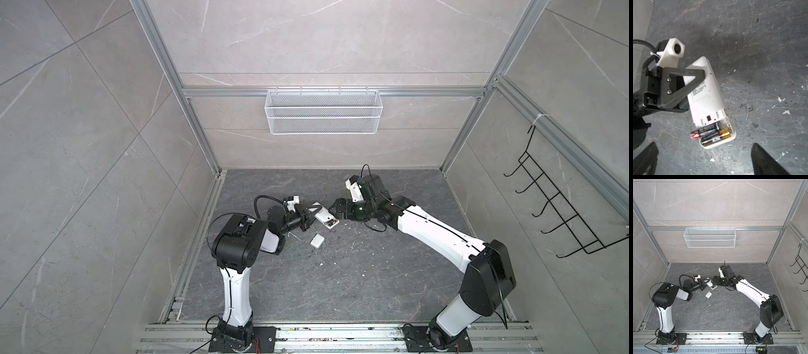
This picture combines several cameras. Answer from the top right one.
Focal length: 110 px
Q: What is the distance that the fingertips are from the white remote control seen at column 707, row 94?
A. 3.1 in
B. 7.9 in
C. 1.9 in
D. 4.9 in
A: A.
